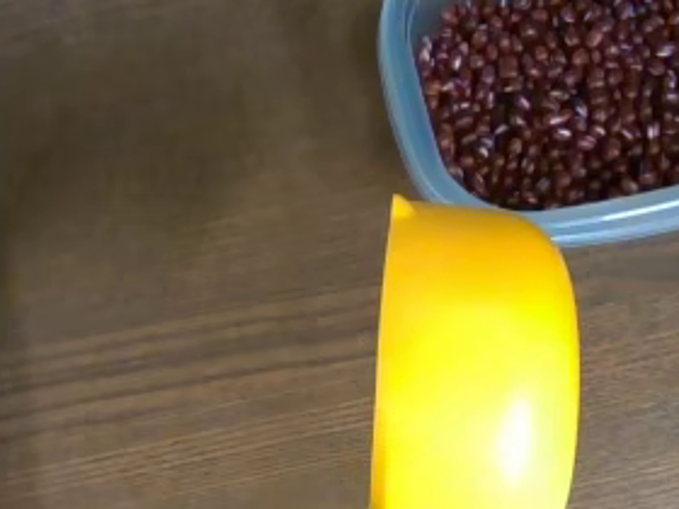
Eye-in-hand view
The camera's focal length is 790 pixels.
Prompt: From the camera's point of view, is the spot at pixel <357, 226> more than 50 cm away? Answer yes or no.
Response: no

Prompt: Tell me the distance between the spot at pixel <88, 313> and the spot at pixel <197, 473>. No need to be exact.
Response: 8 cm

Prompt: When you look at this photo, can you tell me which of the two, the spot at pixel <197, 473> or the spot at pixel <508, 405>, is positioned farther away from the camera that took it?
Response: the spot at pixel <197, 473>

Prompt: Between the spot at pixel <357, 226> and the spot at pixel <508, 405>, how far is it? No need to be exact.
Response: 23 cm

